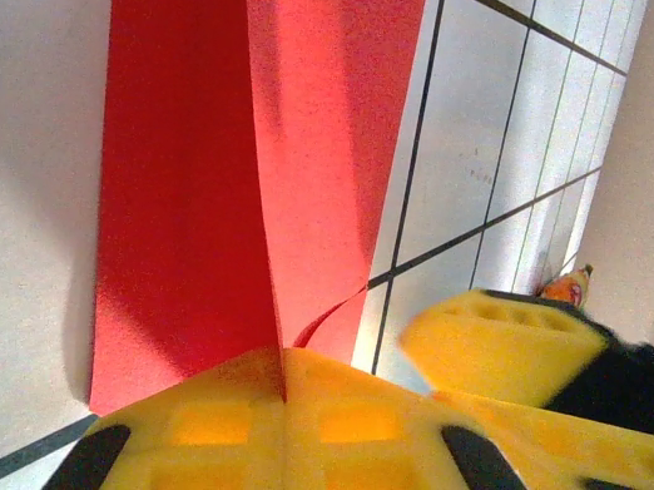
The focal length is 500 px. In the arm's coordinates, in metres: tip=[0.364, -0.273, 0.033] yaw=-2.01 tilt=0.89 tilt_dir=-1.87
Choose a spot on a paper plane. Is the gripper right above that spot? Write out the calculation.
Paper plane: pixel (248, 114)
Spot straight below the gripper: (209, 334)
Offset right in the image: about 0.012 m
Offset up in the image: about 0.044 m
Image right, in the arm's axes = (cos(yaw), sin(yaw)) = (cos(-2.01), sin(-2.01)) = (-0.425, -0.905)
Image up, in the arm's axes = (-sin(yaw), cos(yaw)) = (0.905, -0.425)
Move = offset right * image right + offset up * image up = 0.012 * (-0.425, -0.905) + 0.044 * (0.905, -0.425) = (0.035, -0.030) m
New position = tip + move = (0.364, -0.273) + (0.035, -0.030) = (0.399, -0.303) m
Distance to move = sqrt(0.035^2 + (-0.030)^2) = 0.046 m
Lined up (within 0.02 m)? 0.046 >= 0.02, so no
